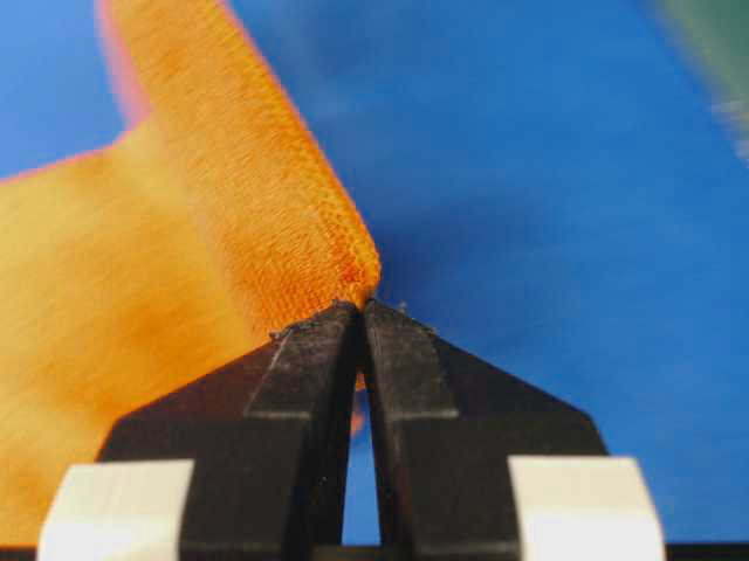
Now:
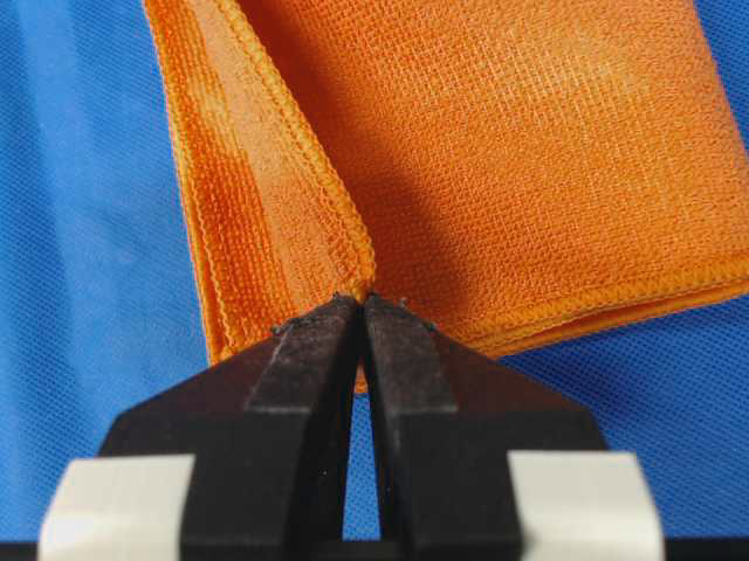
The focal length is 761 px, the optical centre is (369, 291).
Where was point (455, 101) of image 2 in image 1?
out of view
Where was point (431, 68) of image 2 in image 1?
out of view
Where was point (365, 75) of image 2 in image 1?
out of view
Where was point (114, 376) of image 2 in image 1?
out of view
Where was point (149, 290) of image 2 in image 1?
out of view
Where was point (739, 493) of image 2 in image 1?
out of view
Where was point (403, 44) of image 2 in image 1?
out of view
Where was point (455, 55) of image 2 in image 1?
out of view
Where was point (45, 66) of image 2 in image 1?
out of view
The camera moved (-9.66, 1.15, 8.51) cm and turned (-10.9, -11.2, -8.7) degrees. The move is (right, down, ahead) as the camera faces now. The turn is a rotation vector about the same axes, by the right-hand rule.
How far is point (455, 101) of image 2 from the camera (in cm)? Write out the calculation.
Match in image 1: out of view, so can't triangulate
Depth by eye ≈ 19.2 cm
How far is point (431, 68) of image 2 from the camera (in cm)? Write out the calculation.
Match in image 1: out of view, so can't triangulate
Depth by eye ≈ 19.3 cm
